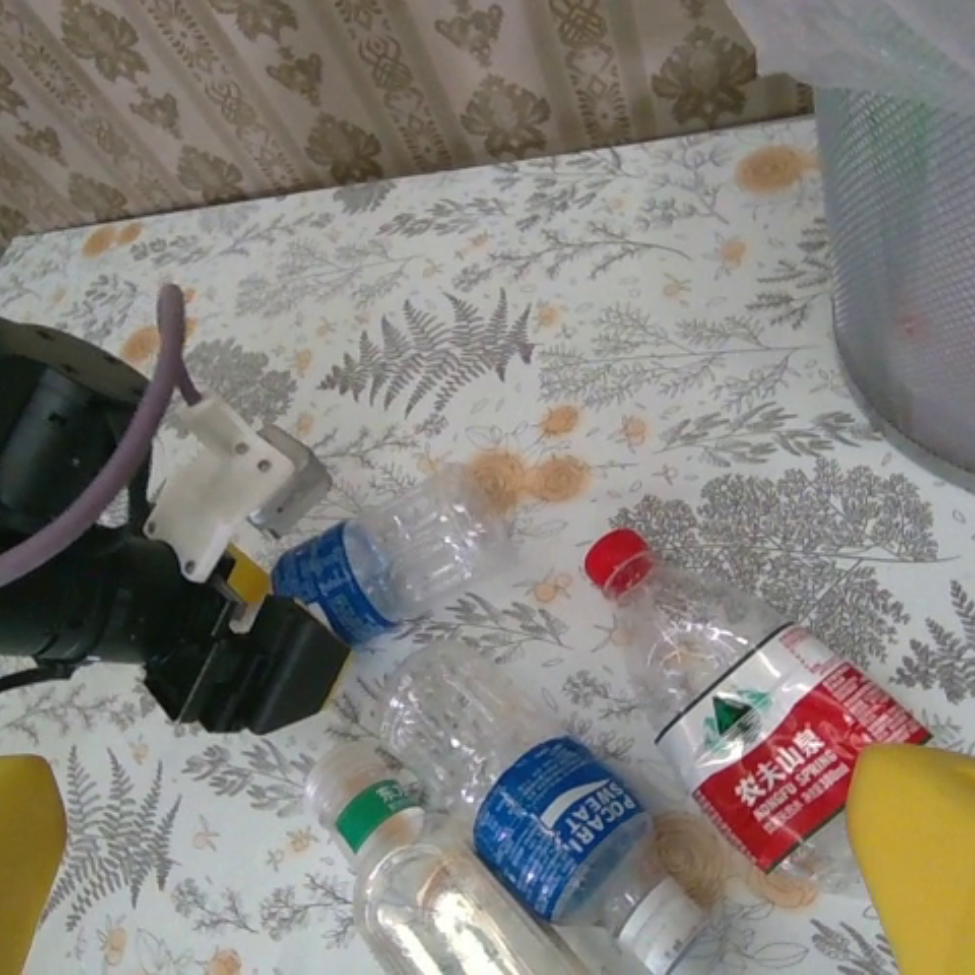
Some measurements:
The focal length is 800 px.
1. Does sliding the bin located at (959,285) across to the blue-labelled bottle located at (380,565) bring it closer to the camera or take it farther from the camera?
[A] farther
[B] closer
A
2. Is the gripper located right or left of the blue-labelled bottle located at (380,565) in the camera view?
[A] right
[B] left
A
3. Select right or left: where are the gripper jaws relative to the bin located at (959,285) in the photo?
[A] right
[B] left
B
4. What horizontal direction, left or right, takes the white block located at (226,488) to the bin located at (959,285) in this picture?
[A] right
[B] left
A
5. Which way in the image, up or down, should the robot move the white block located at (226,488) to put it at the bin located at (959,285)?
[A] down
[B] up
B
